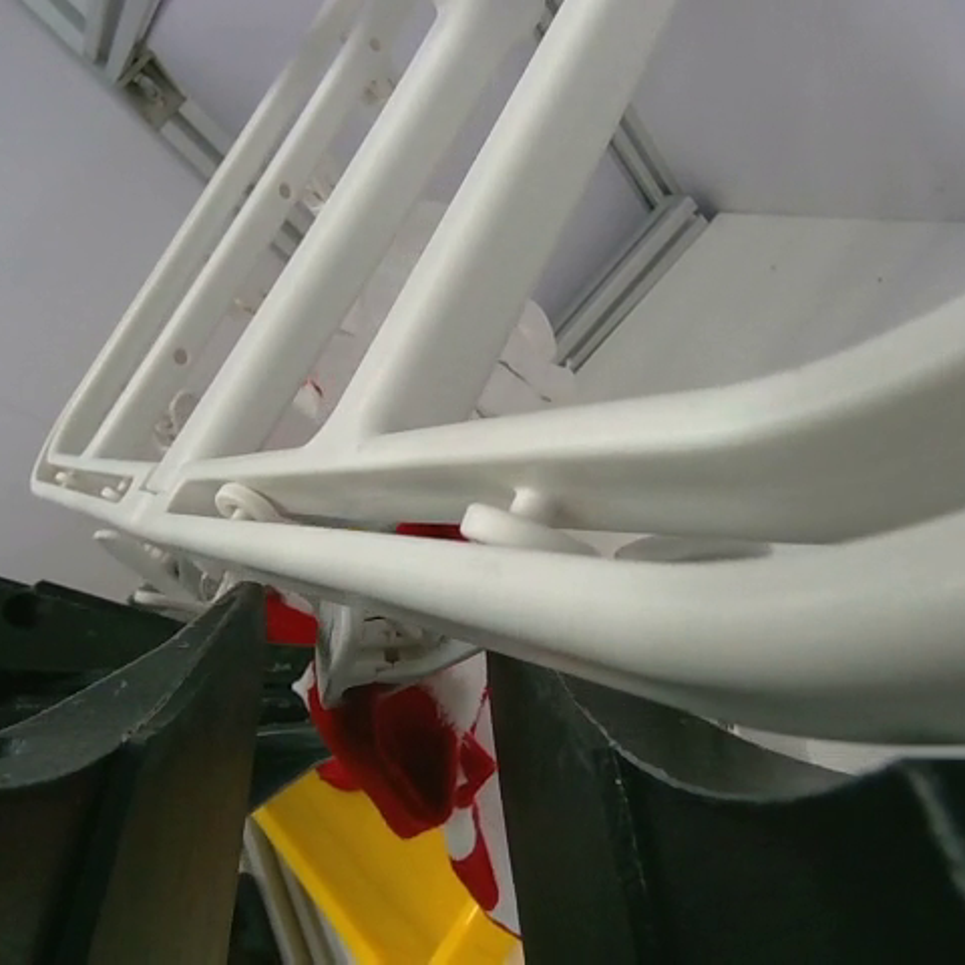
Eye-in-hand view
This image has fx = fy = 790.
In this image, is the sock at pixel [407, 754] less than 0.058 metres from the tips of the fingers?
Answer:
yes
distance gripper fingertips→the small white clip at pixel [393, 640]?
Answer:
1.1 centimetres
